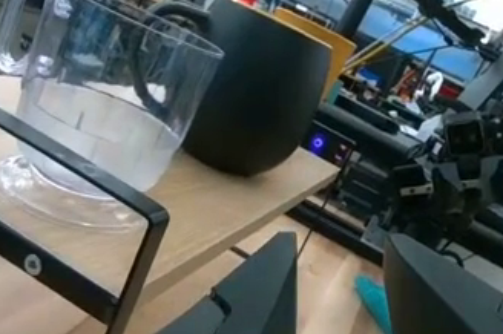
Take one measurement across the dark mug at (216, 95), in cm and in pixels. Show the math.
True size ≈ 10.6 cm
Opposite edges: (191, 154), (254, 10)
Size in the image = √((254 − 191)² + (154 − 10)²) = 157 px
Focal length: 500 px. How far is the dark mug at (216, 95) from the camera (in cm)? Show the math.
Depth = focal length × true size / size in the image = 500 × 10.6 / 157 = 33.8 cm
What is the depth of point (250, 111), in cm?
32.0
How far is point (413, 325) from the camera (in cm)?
8.5
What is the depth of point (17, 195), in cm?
19.2
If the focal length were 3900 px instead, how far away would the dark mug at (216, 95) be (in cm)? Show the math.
Depth = focal length × true size / size in the image = 3900 × 10.6 / 157 = 263.3 cm
